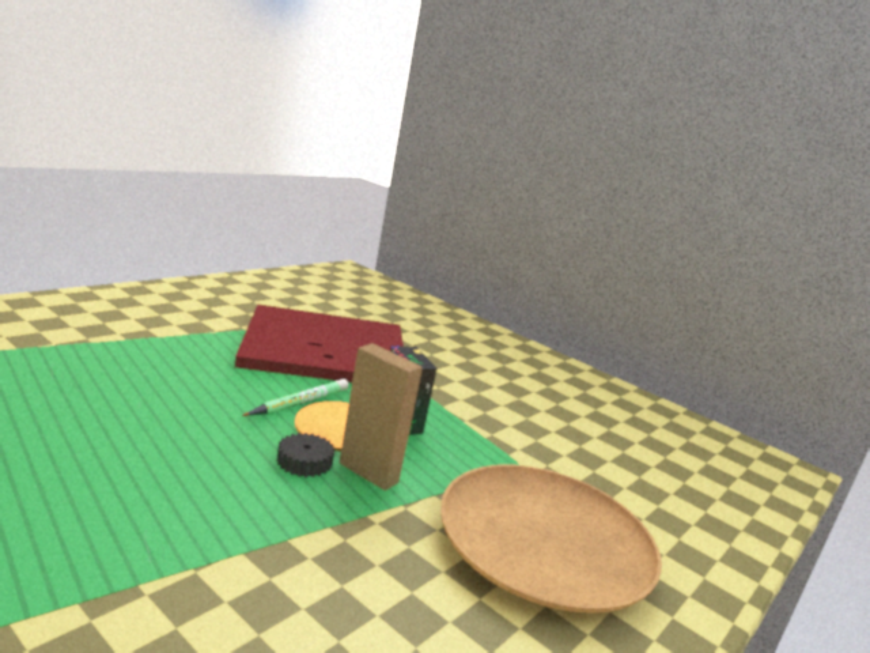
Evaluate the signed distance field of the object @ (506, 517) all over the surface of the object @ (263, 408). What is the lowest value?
19 centimeters.
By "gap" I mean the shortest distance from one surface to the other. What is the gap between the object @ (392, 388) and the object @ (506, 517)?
5 centimeters.
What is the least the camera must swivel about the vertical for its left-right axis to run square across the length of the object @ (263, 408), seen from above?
35°.
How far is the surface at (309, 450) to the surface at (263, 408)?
9 centimeters.
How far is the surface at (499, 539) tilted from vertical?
90°.
